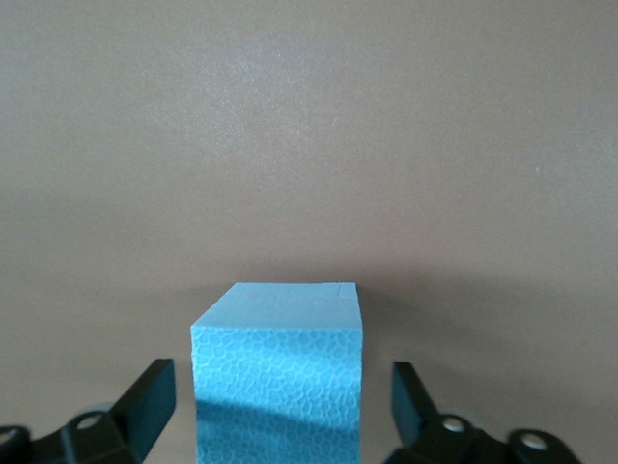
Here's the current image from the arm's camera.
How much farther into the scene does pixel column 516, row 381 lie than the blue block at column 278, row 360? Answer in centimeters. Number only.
6.0
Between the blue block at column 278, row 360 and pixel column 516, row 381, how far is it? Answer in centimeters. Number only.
13.0
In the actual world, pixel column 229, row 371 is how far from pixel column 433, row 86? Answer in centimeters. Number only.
14.8
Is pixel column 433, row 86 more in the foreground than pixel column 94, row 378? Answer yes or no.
yes
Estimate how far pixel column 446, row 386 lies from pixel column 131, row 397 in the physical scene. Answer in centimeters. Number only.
14.2
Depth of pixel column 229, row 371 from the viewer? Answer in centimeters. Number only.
12.2
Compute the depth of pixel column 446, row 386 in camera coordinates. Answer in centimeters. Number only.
18.3
